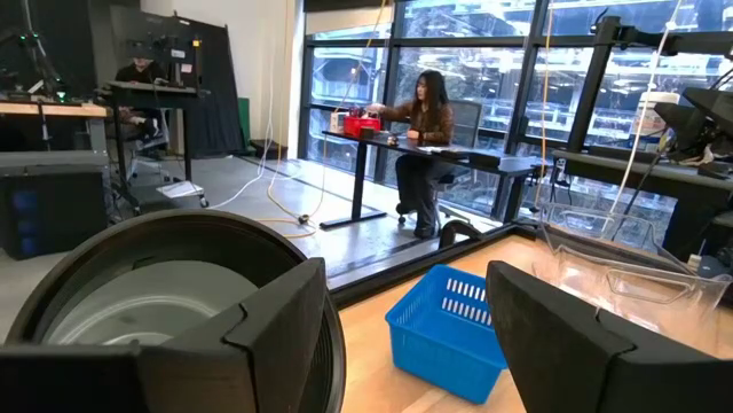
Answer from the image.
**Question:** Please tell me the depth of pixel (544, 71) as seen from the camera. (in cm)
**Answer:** ~329.0 cm.

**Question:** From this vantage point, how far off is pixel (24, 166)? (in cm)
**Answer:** ~207.0 cm.

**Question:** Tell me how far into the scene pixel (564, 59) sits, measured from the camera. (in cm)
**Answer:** ~320.1 cm.

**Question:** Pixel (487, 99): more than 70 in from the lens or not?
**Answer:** Yes.

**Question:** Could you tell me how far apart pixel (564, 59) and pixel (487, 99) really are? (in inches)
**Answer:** ~28.4 in.

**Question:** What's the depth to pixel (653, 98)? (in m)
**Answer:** ~1.104 m.

